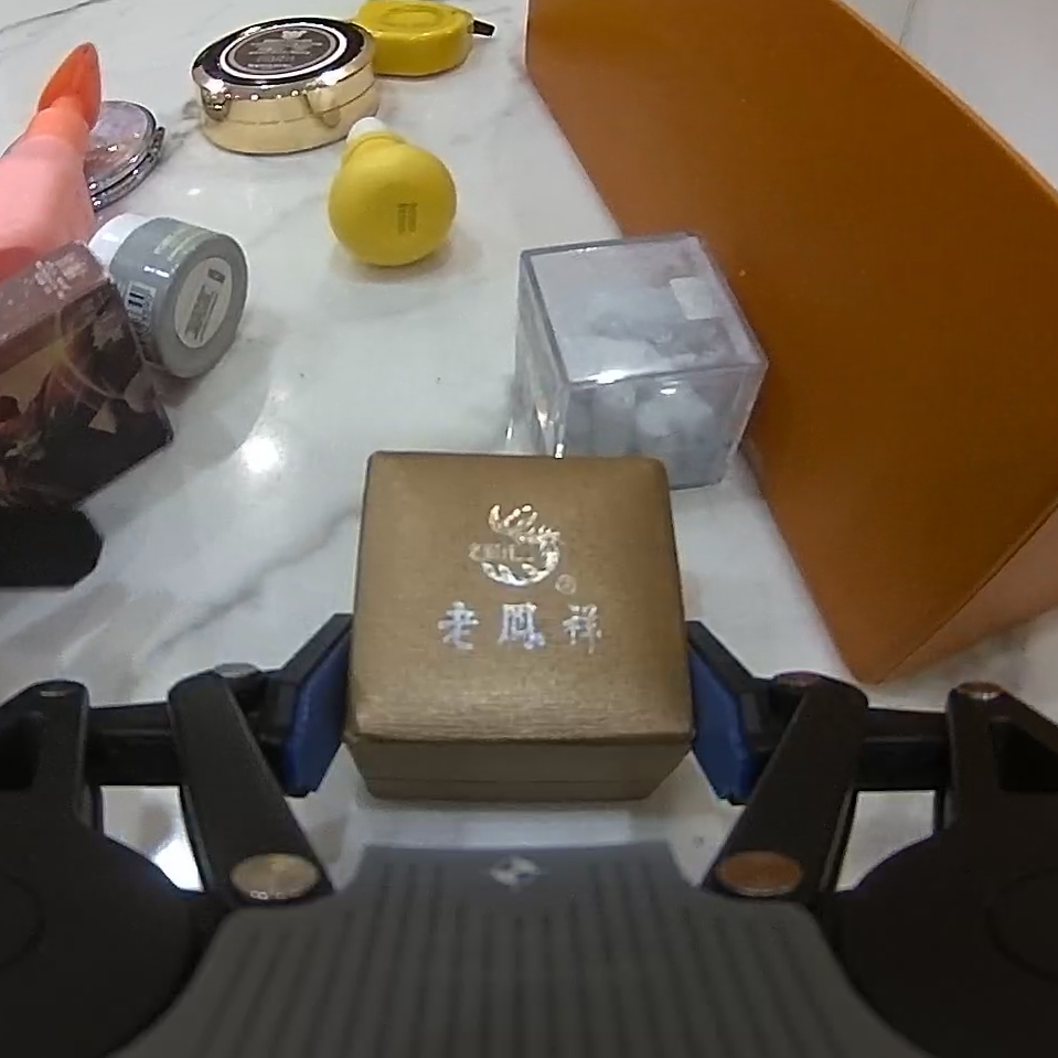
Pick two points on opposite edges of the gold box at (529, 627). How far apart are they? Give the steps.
Actual size ≈ 5.0 cm
Edge pixels: (354, 624), (683, 631)
Size in pixels = √((683 - 354)² + (631 - 624)²) = 329 px
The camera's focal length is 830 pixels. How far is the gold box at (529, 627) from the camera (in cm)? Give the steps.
Depth = focal length · actual size / size in pixels = 830 · 5.0 / 329 = 12.6 cm
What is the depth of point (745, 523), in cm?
20.0
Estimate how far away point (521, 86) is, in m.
0.33
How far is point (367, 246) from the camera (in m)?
0.24
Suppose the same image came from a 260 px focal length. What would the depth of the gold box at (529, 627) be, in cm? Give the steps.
Depth = focal length · actual size / size in pixels = 260 · 5.0 / 329 = 4.0 cm
